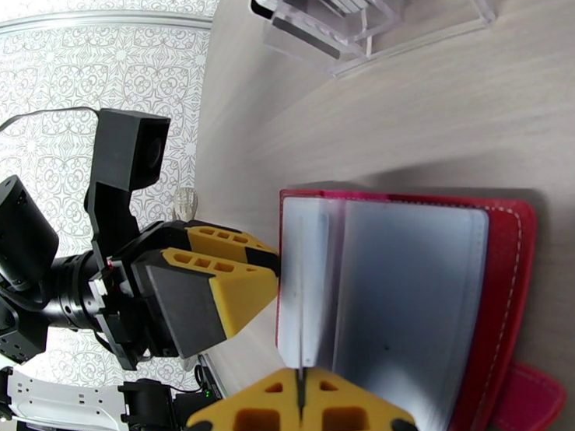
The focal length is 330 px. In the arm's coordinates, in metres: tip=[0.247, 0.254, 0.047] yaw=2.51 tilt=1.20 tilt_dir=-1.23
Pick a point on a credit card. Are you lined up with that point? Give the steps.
Credit card: pixel (300, 346)
Spot straight below the gripper: (382, 367)
Gap right in the image: about -0.067 m
Gap up in the image: about -0.009 m, after correcting for the viewing angle (in raw pixels, the point is above the landing spot)
Image right, in the arm's axes = (cos(yaw), sin(yaw)) = (cos(2.51), sin(2.51)) = (-0.807, 0.590)
Image up, in the arm's axes = (-sin(yaw), cos(yaw)) = (-0.590, -0.807)
Move = gap right * image right + gap up * image up = -0.067 * (-0.807, 0.590) + (-0.009) * (-0.590, -0.807) = (0.059, -0.032) m
Goal = tip + move = (0.247, 0.254) + (0.059, -0.032) = (0.306, 0.222) m
Length of the move = sqrt(0.059^2 + (-0.032)^2) = 0.067 m
Lined up (within 0.02 m)? 0.067 >= 0.02, so no
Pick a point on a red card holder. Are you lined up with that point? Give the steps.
Red card holder: pixel (506, 276)
Spot straight below the gripper: (382, 367)
Gap right in the image: about 0.042 m
Gap up in the image: about 0.033 m
Image right, in the arm's axes = (cos(yaw), sin(yaw)) = (cos(2.51), sin(2.51)) = (-0.807, 0.590)
Image up, in the arm's axes = (-sin(yaw), cos(yaw)) = (-0.590, -0.807)
Move = gap right * image right + gap up * image up = 0.042 * (-0.807, 0.590) + 0.033 * (-0.590, -0.807) = (-0.053, -0.002) m
Goal = tip + move = (0.247, 0.254) + (-0.053, -0.002) = (0.194, 0.252) m
Length of the move = sqrt((-0.053)^2 + (-0.002)^2) = 0.053 m
Lined up (within 0.02 m)? 0.053 >= 0.02, so no
